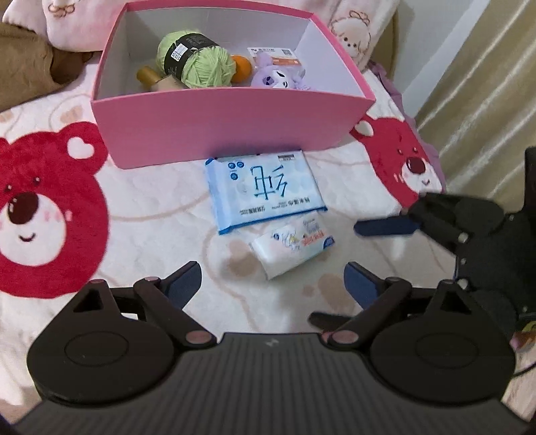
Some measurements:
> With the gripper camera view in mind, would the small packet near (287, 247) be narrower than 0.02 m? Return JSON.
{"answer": false}
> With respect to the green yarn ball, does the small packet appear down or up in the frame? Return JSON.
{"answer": "down"}
